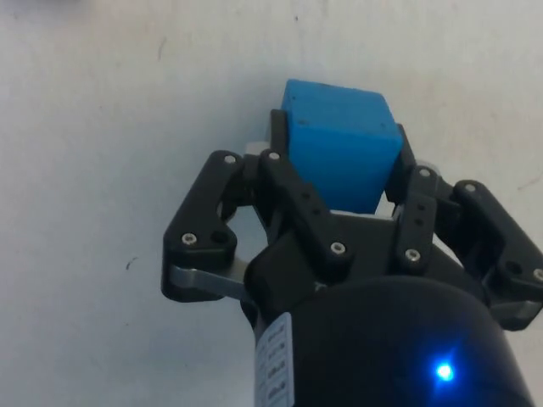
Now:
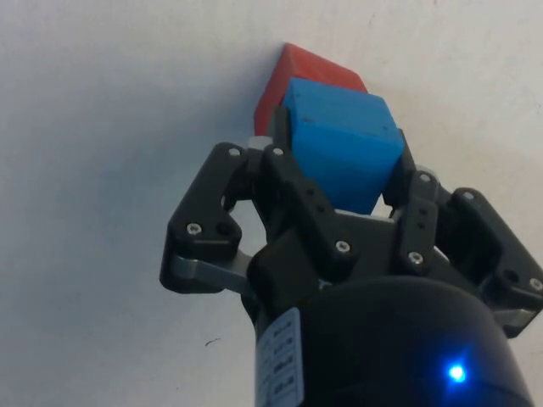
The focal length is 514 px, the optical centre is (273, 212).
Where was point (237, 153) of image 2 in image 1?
moved
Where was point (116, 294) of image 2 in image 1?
[3, 229]
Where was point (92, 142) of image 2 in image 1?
out of view
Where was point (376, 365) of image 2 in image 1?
on the gripper
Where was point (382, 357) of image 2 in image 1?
on the gripper
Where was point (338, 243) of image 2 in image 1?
moved
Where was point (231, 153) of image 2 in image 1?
moved
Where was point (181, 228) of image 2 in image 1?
moved
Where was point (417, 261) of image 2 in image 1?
moved
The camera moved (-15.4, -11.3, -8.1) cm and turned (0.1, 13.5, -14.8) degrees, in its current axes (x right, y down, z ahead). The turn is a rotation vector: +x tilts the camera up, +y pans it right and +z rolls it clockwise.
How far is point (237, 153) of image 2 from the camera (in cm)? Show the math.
Match in image 1: it moved, so can't triangulate
Depth ~ 19.3 cm
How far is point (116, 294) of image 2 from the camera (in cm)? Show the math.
Match in image 1: (3, 229)
Lens distortion: small
With the camera's turn undone = (3, 229) rotated by (-0.1, -13.5, 14.8) degrees = (-170, 134)
Disparity in x = -170 - 116 = -286 px
Pixels from centre = -170 - 273 = -443 px
Depth = (focal length * move right - pixels from centre * move ahead) / disparity = (514 * (-15.4) - (-443) * (-8.1)) / (-286) = (-7915.6 - 3588.3) / (-286) = -11503.9 / (-286) = 40.2 cm
